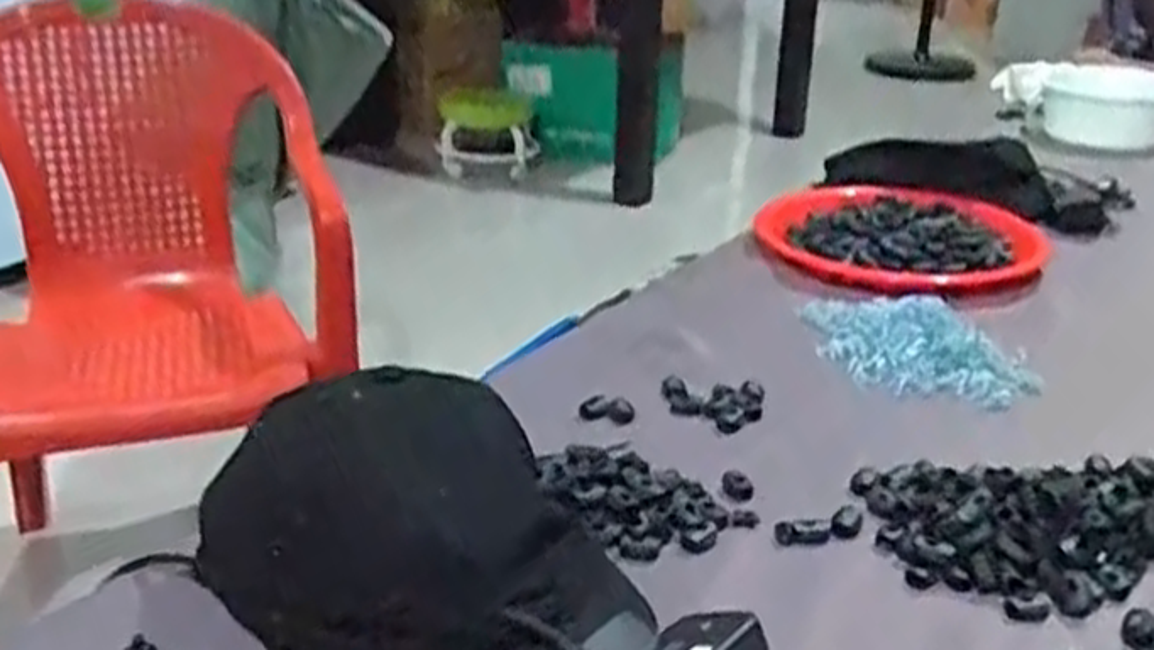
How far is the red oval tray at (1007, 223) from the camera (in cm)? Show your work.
Endpoints: (751, 225), (1049, 258)
Physical size ≈ 28.1 cm
Size in pixels = √((1049 - 751)² + (258 - 225)²) = 300 px
Focal length ≈ 1160 px
Depth = focal length × physical size / size in pixels = 1160 × 28.1 / 300 = 108.7 cm
